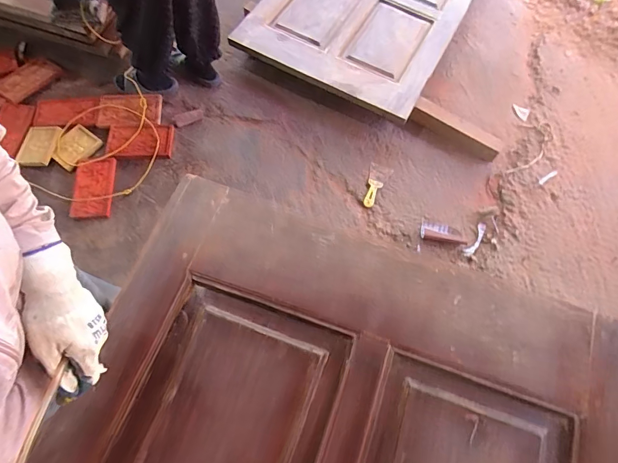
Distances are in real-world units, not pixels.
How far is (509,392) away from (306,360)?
0.312 meters

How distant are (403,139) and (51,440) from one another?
1449 mm

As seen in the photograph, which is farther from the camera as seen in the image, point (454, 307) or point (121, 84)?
point (121, 84)

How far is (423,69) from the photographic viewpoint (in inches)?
60.85

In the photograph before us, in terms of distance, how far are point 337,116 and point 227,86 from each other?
54.1 cm

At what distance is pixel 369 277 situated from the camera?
639 mm

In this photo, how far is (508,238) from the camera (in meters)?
1.422

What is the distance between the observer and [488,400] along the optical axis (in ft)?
1.904

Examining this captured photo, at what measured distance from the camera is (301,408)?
0.579 meters

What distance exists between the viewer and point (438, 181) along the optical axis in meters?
1.530

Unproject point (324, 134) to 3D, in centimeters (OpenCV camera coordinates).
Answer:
(6.6, -41.0, 160.6)

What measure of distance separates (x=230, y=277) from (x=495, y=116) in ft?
4.900

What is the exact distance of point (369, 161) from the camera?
156.6 cm

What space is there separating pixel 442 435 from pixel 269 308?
319mm

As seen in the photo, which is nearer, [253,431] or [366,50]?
[253,431]

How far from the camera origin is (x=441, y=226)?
1.439 meters

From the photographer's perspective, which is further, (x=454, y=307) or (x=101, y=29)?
(x=101, y=29)

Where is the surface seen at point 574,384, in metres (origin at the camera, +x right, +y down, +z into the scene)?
(0.403, 0.232, 0.582)

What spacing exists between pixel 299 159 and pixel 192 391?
3.717ft

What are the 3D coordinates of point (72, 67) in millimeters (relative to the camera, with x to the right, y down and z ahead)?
(-1059, -735, 1702)

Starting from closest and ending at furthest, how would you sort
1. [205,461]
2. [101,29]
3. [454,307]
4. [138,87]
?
1. [205,461]
2. [454,307]
3. [101,29]
4. [138,87]

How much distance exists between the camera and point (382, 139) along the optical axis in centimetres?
160.1

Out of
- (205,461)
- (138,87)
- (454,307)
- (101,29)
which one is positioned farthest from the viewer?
(138,87)
